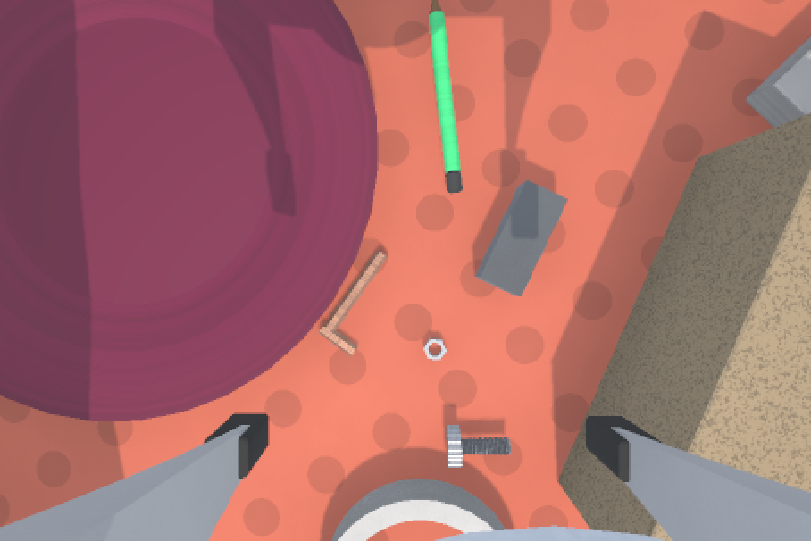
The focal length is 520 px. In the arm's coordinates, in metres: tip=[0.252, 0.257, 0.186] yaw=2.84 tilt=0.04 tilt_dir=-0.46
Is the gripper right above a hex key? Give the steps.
Hex key: at (349, 304)
Spot straight below the gripper: (420, 363)
Offset right in the picture: about -0.035 m
Offset up in the picture: about 0.030 m
Picture right, in the arm's axes = (cos(yaw), sin(yaw)) = (cos(2.84), sin(2.84)) = (-0.955, 0.297)
Picture up, in the arm's axes = (-sin(yaw), cos(yaw)) = (-0.297, -0.955)
Move = offset right * picture right + offset up * picture up = -0.035 * (-0.955, 0.297) + 0.030 * (-0.297, -0.955) = (0.025, -0.039) m
Target = tip + move = (0.252, 0.257) + (0.025, -0.039) = (0.277, 0.218) m
Length of the move = sqrt(0.025^2 + (-0.039)^2) = 0.046 m
Lined up (within 0.02 m)? 0.046 >= 0.02, so no
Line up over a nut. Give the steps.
Nut: at (429, 354)
Spot straight below the gripper: (420, 363)
Offset right in the picture: about 0.004 m
Offset up in the picture: about 0.005 m
Picture right, in the arm's axes = (cos(yaw), sin(yaw)) = (cos(2.84), sin(2.84)) = (-0.955, 0.297)
Picture up, in the arm's axes = (-sin(yaw), cos(yaw)) = (-0.297, -0.955)
Move = offset right * picture right + offset up * picture up = 0.004 * (-0.955, 0.297) + 0.005 * (-0.297, -0.955) = (-0.005, -0.004) m
Target = tip + move = (0.252, 0.257) + (-0.005, -0.004) = (0.247, 0.253) m
Length of the move = sqrt((-0.005)^2 + (-0.004)^2) = 0.006 m
Lined up to begin with (within 0.02 m)? 0.006 < 0.02, so yes
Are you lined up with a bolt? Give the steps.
Bolt: at (472, 445)
Spot straight below the gripper: (420, 363)
Offset right in the picture: about 0.024 m
Offset up in the picture: about -0.036 m
Picture right, in the arm's axes = (cos(yaw), sin(yaw)) = (cos(2.84), sin(2.84)) = (-0.955, 0.297)
Picture up, in the arm's axes = (-sin(yaw), cos(yaw)) = (-0.297, -0.955)
Move = offset right * picture right + offset up * picture up = 0.024 * (-0.955, 0.297) + (-0.036) * (-0.297, -0.955) = (-0.012, 0.042) m
Target = tip + move = (0.252, 0.257) + (-0.012, 0.042) = (0.240, 0.299) m
Length of the move = sqrt((-0.012)^2 + 0.042^2) = 0.044 m
Lined up (within 0.02 m)? 0.044 >= 0.02, so no
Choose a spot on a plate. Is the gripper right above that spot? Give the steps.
Plate: at (118, 154)
Spot straight below the gripper: (420, 363)
Offset right in the picture: about -0.153 m
Offset up in the picture: about 0.105 m
Picture right, in the arm's axes = (cos(yaw), sin(yaw)) = (cos(2.84), sin(2.84)) = (-0.955, 0.297)
Picture up, in the arm's axes = (-sin(yaw), cos(yaw)) = (-0.297, -0.955)
Move = offset right * picture right + offset up * picture up = -0.153 * (-0.955, 0.297) + 0.105 * (-0.297, -0.955) = (0.115, -0.146) m
Target = tip + move = (0.252, 0.257) + (0.115, -0.146) = (0.367, 0.111) m
Length of the move = sqrt(0.115^2 + (-0.146)^2) = 0.186 m
Lined up (within 0.02 m)? 0.186 >= 0.02, so no
